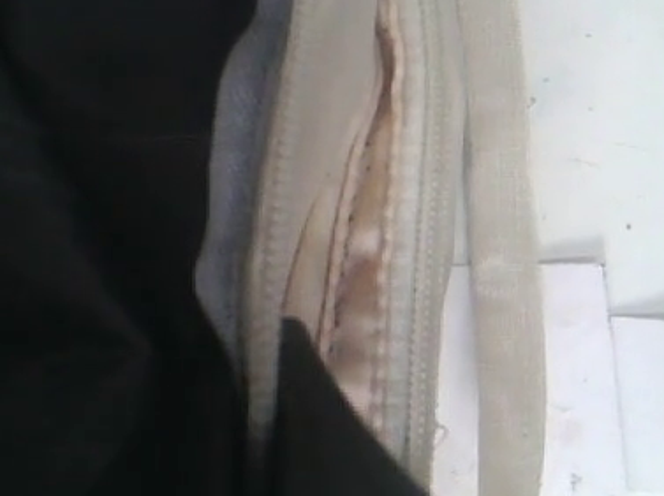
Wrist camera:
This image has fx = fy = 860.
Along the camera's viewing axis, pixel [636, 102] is 0.282 meters out.
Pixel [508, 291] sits 0.276 meters from the camera.
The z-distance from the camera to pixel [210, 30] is 0.277 meters.
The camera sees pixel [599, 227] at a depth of 0.279 meters.
